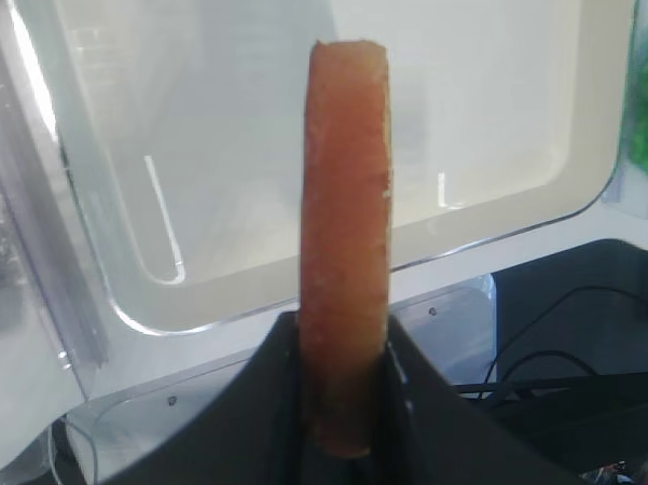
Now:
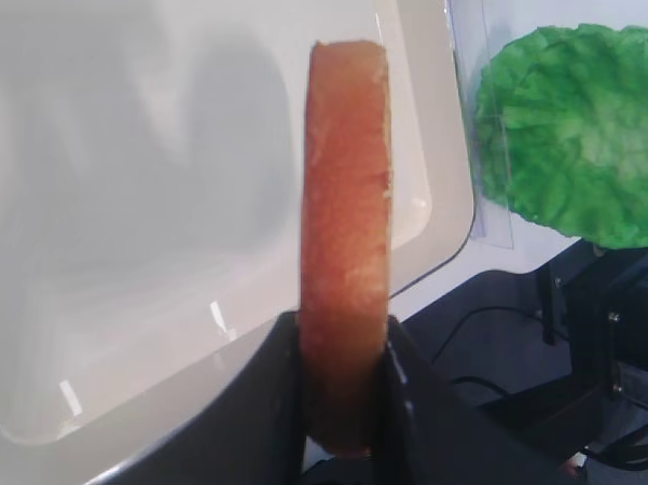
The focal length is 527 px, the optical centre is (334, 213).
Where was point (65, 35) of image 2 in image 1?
out of view
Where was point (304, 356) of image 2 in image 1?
on the gripper
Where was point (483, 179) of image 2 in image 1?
[633, 139]
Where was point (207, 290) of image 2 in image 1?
hidden
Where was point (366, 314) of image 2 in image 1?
moved
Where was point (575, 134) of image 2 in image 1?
out of view
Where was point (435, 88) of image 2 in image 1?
[603, 30]
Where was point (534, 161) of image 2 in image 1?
out of view
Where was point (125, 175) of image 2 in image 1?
[277, 66]
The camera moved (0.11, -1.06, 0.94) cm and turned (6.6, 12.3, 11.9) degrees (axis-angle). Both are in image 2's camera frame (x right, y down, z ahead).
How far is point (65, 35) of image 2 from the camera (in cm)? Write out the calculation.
In image 1: out of view, so can't triangulate
Depth ≈ 19.0 cm
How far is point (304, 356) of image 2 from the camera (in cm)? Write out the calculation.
In image 1: it moves with the camera, so can't triangulate
Depth ≈ 9.5 cm
